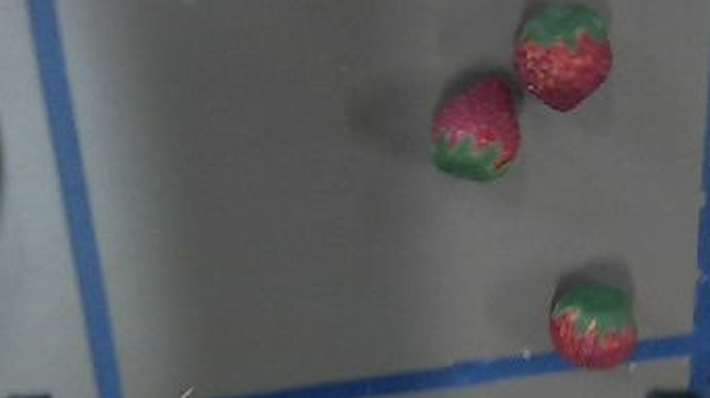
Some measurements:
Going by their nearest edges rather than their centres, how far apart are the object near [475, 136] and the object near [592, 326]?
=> 0.06 metres
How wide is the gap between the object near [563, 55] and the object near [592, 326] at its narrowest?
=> 0.08 metres
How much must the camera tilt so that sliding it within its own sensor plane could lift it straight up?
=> 67°
